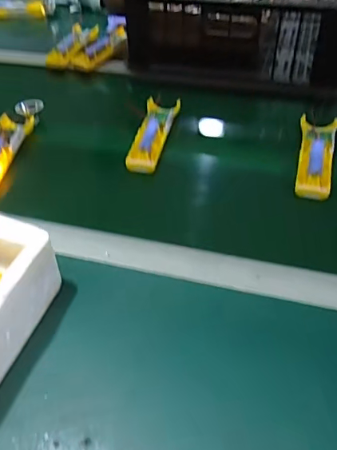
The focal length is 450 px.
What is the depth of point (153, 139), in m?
0.675
